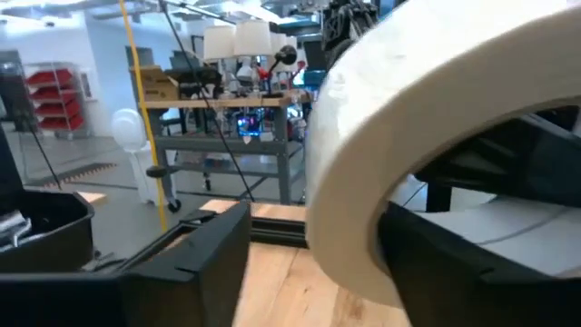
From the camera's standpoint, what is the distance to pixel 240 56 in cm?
198.2

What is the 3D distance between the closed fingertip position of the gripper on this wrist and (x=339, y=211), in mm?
37

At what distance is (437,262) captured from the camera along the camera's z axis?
7.2cm

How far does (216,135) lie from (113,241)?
118.3 centimetres

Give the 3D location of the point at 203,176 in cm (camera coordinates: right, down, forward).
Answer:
(-100.2, 11.6, 331.2)

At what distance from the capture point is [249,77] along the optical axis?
79.71 inches

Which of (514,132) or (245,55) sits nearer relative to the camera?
(514,132)

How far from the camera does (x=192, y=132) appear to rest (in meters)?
2.757

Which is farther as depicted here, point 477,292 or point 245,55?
point 245,55

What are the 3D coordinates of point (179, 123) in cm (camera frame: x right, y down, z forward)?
(-115.0, -43.9, 297.4)

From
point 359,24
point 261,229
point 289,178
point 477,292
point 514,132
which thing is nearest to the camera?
point 477,292

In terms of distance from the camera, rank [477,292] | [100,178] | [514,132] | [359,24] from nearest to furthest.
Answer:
[477,292], [514,132], [359,24], [100,178]

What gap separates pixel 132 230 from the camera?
2519 millimetres

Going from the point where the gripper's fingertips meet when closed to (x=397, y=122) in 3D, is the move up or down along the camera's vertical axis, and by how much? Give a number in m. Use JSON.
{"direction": "up", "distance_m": 0.028}

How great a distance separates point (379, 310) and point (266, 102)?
165.7 centimetres

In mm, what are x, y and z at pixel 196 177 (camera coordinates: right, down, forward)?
(-1093, 127, 3340)

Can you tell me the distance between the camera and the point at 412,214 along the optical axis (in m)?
0.093

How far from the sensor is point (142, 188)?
2.953 meters

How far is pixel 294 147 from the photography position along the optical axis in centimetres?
226.6

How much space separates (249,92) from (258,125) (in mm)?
244

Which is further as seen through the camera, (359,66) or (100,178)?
(100,178)

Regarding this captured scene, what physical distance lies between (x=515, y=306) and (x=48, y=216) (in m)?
0.326

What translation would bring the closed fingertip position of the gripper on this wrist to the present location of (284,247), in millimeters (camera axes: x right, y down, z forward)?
(-26, 140, 468)

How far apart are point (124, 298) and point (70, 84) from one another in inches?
216.50

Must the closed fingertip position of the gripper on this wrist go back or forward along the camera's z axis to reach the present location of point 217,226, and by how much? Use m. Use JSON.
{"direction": "back", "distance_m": 0.029}

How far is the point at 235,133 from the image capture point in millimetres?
2347

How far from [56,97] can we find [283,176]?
417.5 cm
